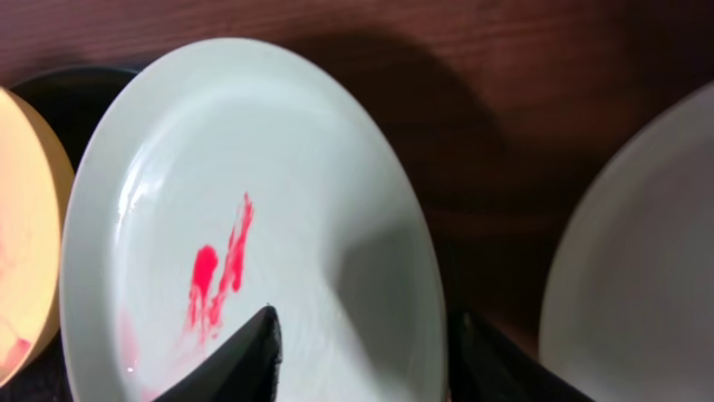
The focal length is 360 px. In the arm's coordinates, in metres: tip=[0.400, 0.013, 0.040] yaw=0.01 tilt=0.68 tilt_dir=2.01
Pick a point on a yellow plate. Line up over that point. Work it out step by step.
Yellow plate: pixel (36, 168)
Where the gripper would land: (367, 324)
Offset right in the picture: about -0.182 m
Offset up in the picture: about 0.066 m
Picture right, in the arm's axes = (cos(yaw), sin(yaw)) = (cos(0.01), sin(0.01)) = (1.000, 0.010)
Picture up, in the arm's axes = (-sin(yaw), cos(yaw)) = (-0.010, 1.000)
Move = offset right * picture right + offset up * picture up = -0.182 * (1.000, 0.010) + 0.066 * (-0.010, 1.000) = (-0.183, 0.064) m
Target = tip + move = (0.400, 0.013) + (-0.183, 0.064) = (0.217, 0.077) m
Length of the move = sqrt((-0.183)^2 + 0.064^2) = 0.194 m
Already lined up (within 0.02 m)? 0.194 >= 0.02, so no
